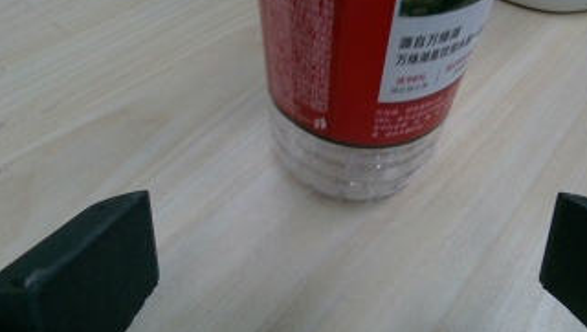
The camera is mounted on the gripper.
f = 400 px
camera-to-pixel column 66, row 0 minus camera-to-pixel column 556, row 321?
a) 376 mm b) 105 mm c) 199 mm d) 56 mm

b

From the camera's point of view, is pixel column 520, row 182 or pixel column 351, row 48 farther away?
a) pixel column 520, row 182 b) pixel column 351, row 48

a

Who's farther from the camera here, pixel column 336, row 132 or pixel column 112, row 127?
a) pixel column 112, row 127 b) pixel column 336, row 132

a

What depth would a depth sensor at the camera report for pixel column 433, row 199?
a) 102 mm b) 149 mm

b

